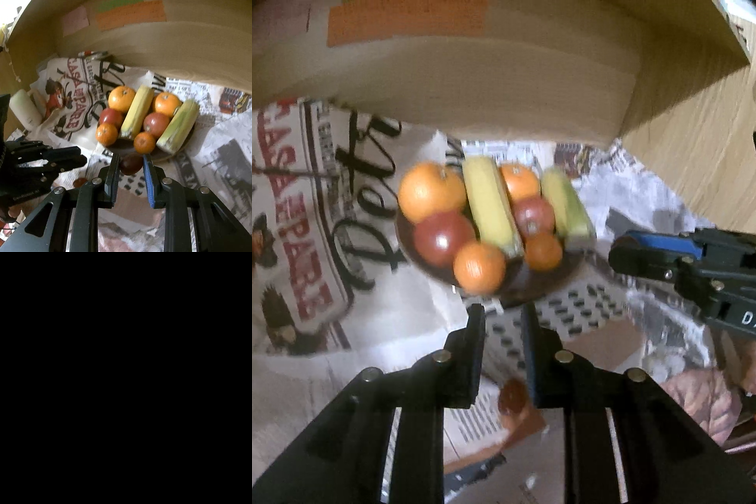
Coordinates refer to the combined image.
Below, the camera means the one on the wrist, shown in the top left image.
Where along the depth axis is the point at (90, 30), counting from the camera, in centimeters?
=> 30.2 cm
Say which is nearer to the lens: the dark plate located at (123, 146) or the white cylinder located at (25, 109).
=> the dark plate
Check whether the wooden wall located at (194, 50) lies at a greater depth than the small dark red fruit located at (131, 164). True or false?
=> true
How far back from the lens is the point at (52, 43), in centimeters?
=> 38.5 cm
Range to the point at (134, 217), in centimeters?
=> 13.1 cm
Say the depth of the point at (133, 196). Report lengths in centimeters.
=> 15.4 cm
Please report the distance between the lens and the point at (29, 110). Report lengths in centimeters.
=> 33.1 cm
